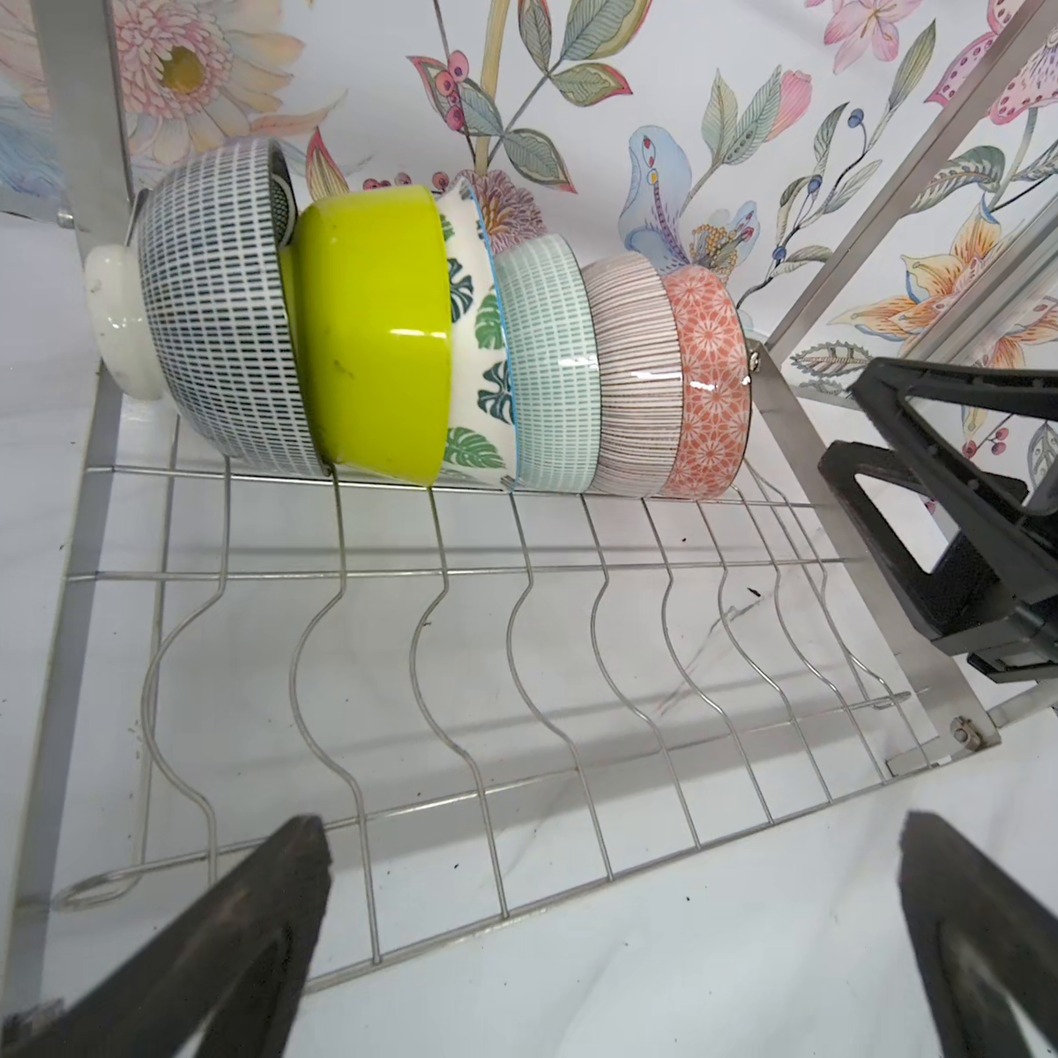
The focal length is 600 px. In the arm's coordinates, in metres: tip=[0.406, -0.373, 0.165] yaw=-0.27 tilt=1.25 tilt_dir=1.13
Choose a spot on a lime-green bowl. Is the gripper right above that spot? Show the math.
Lime-green bowl: pixel (374, 358)
Where the gripper would land: (403, 985)
Gap right in the picture ~ -0.066 m
Gap up in the picture ~ 0.146 m
Picture right, in the arm's axes = (cos(yaw), sin(yaw)) = (cos(-0.27), sin(-0.27)) = (0.964, -0.267)
Picture up, in the arm's axes = (-sin(yaw), cos(yaw)) = (0.267, 0.964)
Move = gap right * picture right + gap up * picture up = -0.066 * (0.964, -0.267) + 0.146 * (0.267, 0.964) = (-0.025, 0.158) m
New position = tip + move = (0.406, -0.373) + (-0.025, 0.158) = (0.381, -0.215) m
Distance to move = sqrt((-0.025)**2 + 0.158**2) = 0.160 m
Lined up (within 0.02 m)? 0.160 >= 0.02, so no
